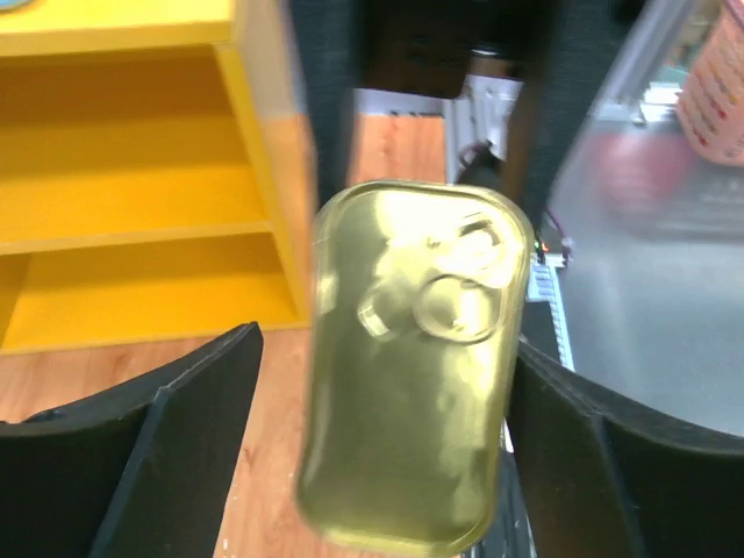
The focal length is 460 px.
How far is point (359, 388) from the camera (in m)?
0.118
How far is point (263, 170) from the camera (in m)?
0.305
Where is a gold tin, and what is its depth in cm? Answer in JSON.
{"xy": [422, 272], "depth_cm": 11.7}
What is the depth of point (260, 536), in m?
0.408
